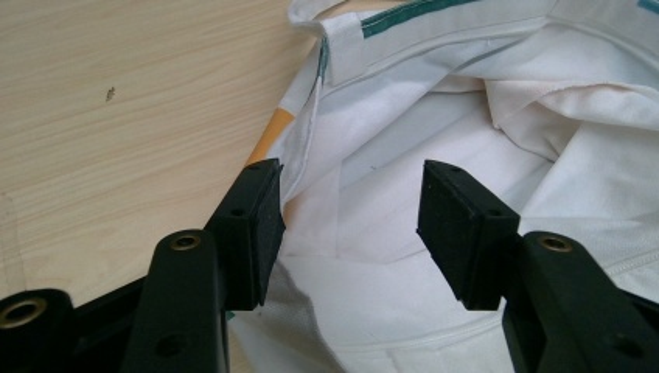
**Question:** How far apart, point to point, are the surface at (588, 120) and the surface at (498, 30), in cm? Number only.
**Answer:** 8.5

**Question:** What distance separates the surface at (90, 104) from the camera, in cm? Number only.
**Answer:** 26.8

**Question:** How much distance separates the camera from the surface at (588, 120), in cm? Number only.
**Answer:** 22.1

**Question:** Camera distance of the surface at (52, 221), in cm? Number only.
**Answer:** 21.8

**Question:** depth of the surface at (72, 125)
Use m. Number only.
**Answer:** 0.257

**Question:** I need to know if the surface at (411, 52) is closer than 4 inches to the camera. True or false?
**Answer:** False.

